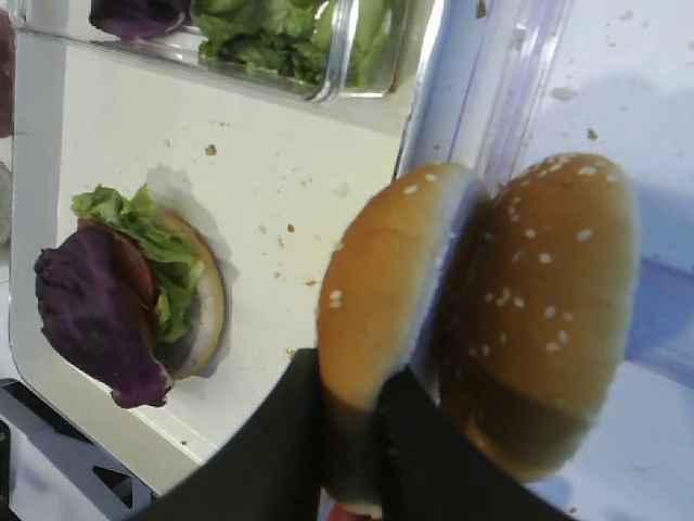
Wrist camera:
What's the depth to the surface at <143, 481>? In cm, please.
29.8
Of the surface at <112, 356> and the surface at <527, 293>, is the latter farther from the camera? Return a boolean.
false
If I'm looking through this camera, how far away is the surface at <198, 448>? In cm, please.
30.7
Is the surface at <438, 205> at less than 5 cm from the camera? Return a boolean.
false
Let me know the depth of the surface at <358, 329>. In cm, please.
9.4
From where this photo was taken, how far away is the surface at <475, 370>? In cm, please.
12.1
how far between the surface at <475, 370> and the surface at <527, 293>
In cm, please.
2.2
